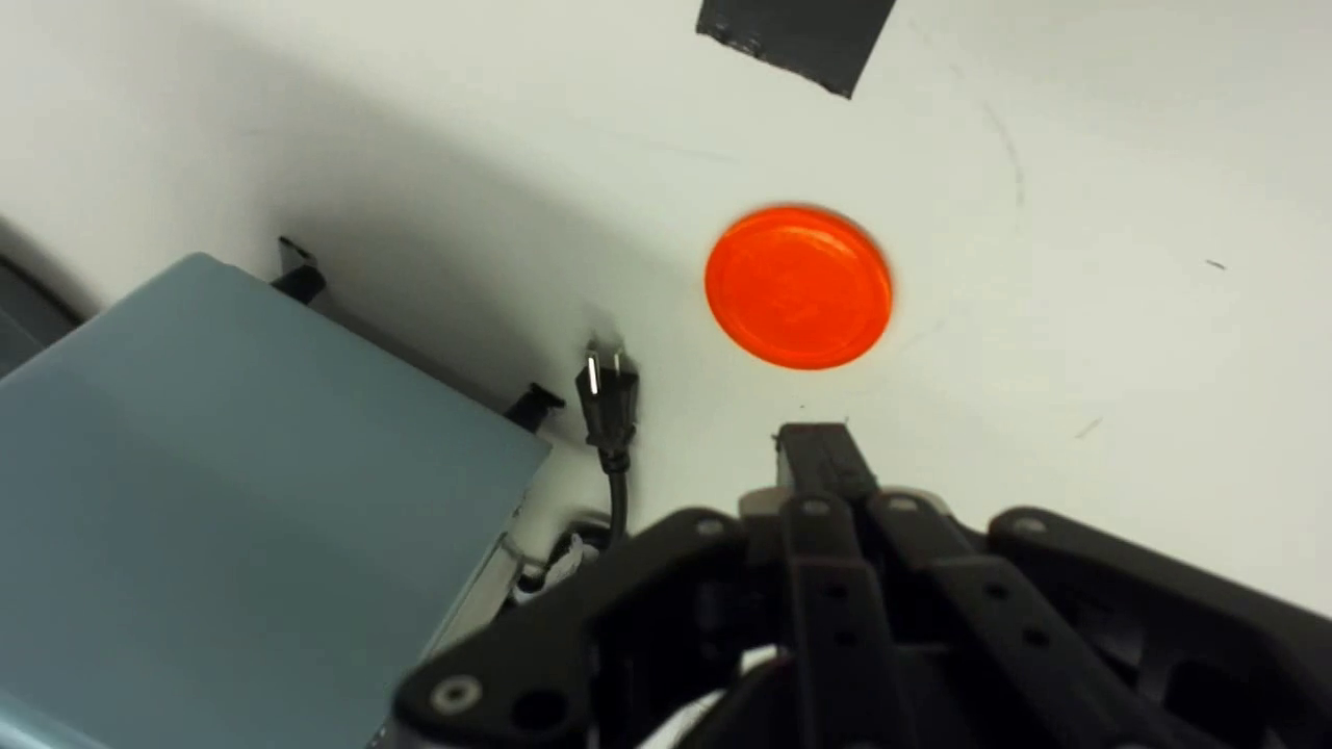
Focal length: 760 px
The distance from the camera to the tabletop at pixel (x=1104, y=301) is 9.5in.
Relative to the camera, the orange disc sits at a depth of 10.7in.
The orange disc is roughly 2.6in across.
